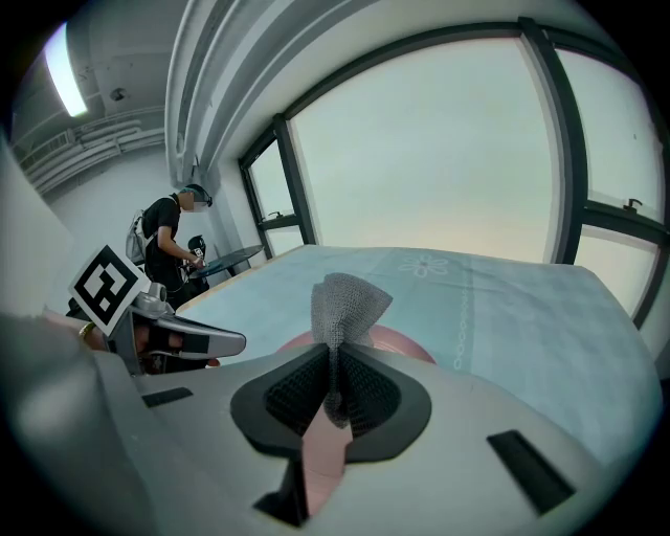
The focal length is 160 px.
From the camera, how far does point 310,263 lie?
662 mm

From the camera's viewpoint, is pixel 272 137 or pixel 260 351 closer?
pixel 260 351

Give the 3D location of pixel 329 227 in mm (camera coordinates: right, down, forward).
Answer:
(-43, -308, 1261)

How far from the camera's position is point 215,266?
1.244 metres

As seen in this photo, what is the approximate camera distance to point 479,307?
0.242 m

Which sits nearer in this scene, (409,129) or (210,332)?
(210,332)

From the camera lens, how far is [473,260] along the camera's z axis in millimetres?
394

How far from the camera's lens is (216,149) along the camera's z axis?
1.338 meters

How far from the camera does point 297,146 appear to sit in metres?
1.097

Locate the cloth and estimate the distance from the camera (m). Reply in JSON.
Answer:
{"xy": [345, 305], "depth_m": 0.110}

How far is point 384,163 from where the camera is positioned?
2.560 ft

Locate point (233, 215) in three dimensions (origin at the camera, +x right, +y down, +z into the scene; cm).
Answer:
(-122.0, -61.3, 168.7)

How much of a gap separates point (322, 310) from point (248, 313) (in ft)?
1.255

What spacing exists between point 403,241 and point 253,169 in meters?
1.812

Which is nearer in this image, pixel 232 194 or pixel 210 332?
pixel 210 332

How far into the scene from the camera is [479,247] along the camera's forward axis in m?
0.637

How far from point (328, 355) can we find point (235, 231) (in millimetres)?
2167

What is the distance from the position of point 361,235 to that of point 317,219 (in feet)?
1.426
